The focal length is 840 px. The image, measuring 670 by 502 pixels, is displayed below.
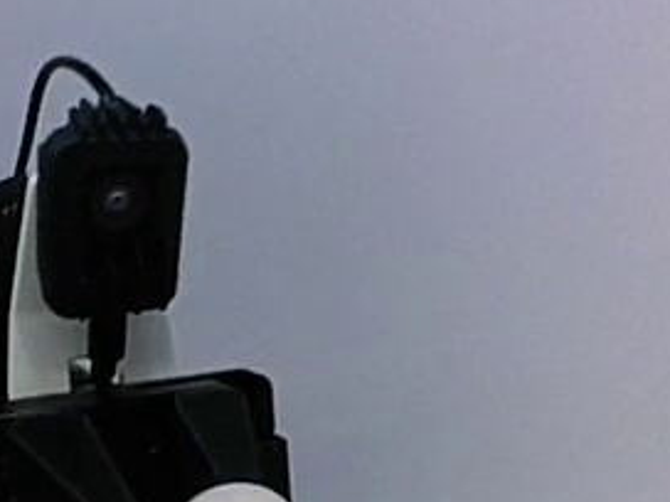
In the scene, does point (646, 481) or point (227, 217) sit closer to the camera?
point (227, 217)

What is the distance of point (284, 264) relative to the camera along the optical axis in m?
0.601

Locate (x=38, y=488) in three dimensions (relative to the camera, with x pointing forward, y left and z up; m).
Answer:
(0.187, 0.071, -0.057)

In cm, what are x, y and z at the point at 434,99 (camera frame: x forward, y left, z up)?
(59.2, -7.1, 10.8)

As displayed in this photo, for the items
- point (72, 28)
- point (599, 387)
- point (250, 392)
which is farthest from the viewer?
point (599, 387)

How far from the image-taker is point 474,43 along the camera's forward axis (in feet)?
1.927

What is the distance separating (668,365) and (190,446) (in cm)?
55.6

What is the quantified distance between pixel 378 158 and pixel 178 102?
0.146 metres

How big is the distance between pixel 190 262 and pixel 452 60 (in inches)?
9.26

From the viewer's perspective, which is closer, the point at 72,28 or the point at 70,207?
the point at 70,207

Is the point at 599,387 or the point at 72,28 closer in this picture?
the point at 72,28

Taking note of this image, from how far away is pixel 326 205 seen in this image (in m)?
0.597

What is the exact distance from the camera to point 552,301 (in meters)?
0.636

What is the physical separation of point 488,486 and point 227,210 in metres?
0.306

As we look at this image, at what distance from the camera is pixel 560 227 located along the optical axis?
0.625 metres

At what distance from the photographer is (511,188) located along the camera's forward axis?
61.3cm

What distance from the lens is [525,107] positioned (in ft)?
1.977

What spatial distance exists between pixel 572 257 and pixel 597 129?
0.100m

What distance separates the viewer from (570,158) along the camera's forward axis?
61.5 centimetres

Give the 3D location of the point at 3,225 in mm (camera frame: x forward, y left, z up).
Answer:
(265, 110, 9)

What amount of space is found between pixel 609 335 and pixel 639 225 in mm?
91

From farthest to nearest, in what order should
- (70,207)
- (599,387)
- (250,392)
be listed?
(599,387), (250,392), (70,207)

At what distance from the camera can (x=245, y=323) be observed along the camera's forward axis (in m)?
0.606
